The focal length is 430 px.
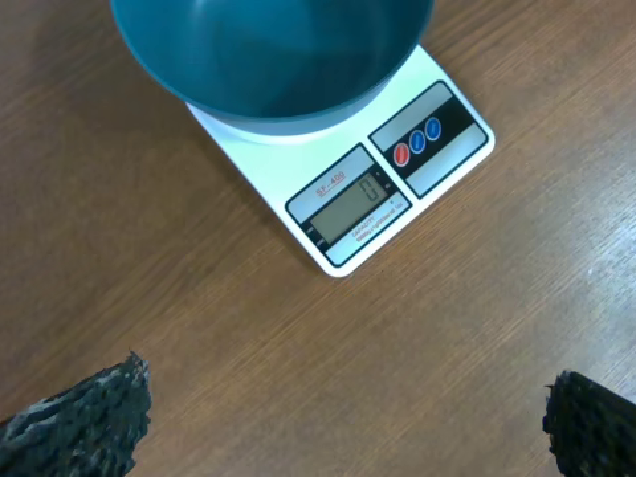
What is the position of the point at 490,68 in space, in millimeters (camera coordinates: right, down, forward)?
(132, -130, 316)

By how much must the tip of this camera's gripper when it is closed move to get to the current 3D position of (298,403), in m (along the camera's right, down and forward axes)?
(-0.020, 0.076, 0.195)

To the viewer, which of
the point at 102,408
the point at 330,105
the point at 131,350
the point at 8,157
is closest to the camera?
the point at 102,408

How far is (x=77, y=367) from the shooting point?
302 millimetres

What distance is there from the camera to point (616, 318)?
0.284m

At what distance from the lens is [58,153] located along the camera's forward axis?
0.326 metres

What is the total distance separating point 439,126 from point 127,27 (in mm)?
194

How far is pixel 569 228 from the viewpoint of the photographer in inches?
11.63

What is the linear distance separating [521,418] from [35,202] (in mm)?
371

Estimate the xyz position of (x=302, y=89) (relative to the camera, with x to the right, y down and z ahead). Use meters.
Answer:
(-0.009, -0.096, 0.280)

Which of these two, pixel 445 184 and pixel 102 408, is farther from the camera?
pixel 445 184

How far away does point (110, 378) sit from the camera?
8.7 cm

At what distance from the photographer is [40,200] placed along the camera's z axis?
322 millimetres

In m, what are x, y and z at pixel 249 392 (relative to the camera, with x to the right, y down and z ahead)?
(-0.045, 0.103, 0.293)

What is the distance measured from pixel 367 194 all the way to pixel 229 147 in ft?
0.319

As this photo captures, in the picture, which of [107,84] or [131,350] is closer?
[131,350]

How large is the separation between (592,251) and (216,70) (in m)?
0.288

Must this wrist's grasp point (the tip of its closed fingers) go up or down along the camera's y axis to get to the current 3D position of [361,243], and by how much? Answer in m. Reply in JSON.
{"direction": "up", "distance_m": 0.031}

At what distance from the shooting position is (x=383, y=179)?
0.949 feet

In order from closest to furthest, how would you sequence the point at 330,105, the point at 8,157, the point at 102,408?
the point at 102,408 → the point at 330,105 → the point at 8,157

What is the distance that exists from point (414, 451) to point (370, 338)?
0.079 meters

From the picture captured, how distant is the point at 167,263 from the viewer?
0.309 meters

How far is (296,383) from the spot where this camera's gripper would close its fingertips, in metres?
0.208

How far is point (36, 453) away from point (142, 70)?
321mm

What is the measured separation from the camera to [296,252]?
0.999ft

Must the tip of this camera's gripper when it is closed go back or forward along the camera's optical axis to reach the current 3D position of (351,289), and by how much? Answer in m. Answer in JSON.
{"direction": "forward", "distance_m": 0.204}

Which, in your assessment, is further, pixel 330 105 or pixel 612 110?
pixel 612 110
